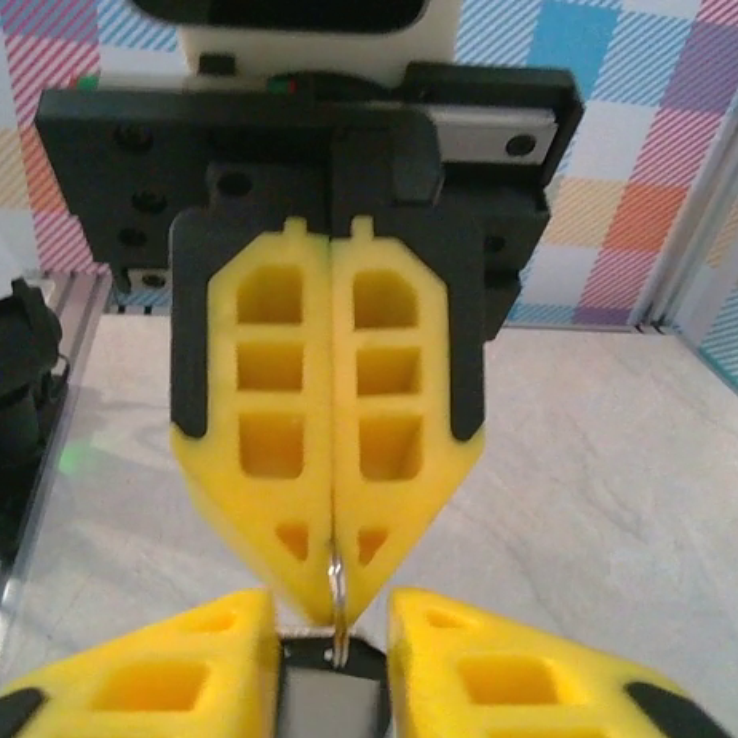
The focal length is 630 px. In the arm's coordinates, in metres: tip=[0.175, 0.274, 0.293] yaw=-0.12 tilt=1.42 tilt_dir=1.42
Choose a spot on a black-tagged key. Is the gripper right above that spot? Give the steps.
Black-tagged key: at (334, 714)
Spot straight below the gripper: (331, 622)
Error right in the picture ≈ 0.001 m
Error up in the picture ≈ -0.010 m
Picture right, in the arm's axes = (cos(yaw), sin(yaw)) = (cos(-0.12), sin(-0.12)) = (0.993, -0.120)
Picture up, in the arm's axes = (-sin(yaw), cos(yaw)) = (0.120, 0.993)
Move = error right × picture right + error up × picture up = 0.001 × (0.993, -0.120) + (-0.010) × (0.120, 0.993) = (0.000, -0.010) m
Target = tip + move = (0.175, 0.274) + (0.000, -0.010) = (0.175, 0.264) m
Length of the move = √(0.000² + (-0.010)²) = 0.010 m
Lined up (within 0.02 m)? 0.010 < 0.02, so yes
